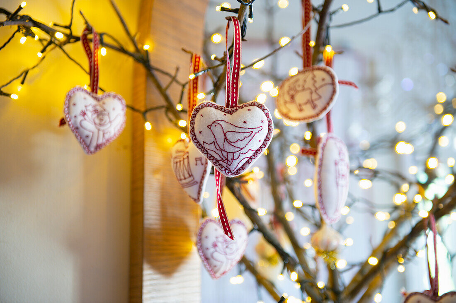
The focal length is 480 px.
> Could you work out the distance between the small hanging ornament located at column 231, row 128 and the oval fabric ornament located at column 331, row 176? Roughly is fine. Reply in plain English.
The 3D distance between the small hanging ornament located at column 231, row 128 and the oval fabric ornament located at column 331, row 176 comes to 0.18 m.
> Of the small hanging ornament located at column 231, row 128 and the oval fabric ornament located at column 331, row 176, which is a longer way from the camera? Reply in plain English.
For the small hanging ornament located at column 231, row 128 versus the oval fabric ornament located at column 331, row 176, the deeper object is the oval fabric ornament.
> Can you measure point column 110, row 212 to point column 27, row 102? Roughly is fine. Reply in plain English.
The actual distance between point column 110, row 212 and point column 27, row 102 is close to 0.17 m.
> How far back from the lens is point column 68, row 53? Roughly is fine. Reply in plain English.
By my estimate, point column 68, row 53 is 0.63 m from the camera.
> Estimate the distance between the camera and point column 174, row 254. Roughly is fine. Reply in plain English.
The camera's distance to point column 174, row 254 comes out to 0.63 m.
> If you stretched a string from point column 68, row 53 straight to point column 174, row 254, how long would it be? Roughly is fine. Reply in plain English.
The actual distance between point column 68, row 53 and point column 174, row 254 is close to 0.30 m.
